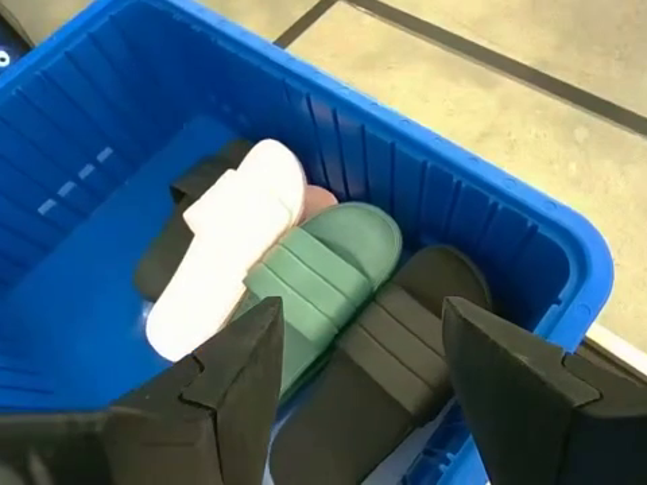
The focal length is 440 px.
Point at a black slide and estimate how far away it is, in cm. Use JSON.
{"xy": [380, 391], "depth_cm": 35.4}
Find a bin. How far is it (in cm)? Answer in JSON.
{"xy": [39, 174], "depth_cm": 51.6}
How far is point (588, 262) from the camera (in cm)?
29.0
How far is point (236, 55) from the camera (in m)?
0.43
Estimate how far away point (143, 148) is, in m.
0.61
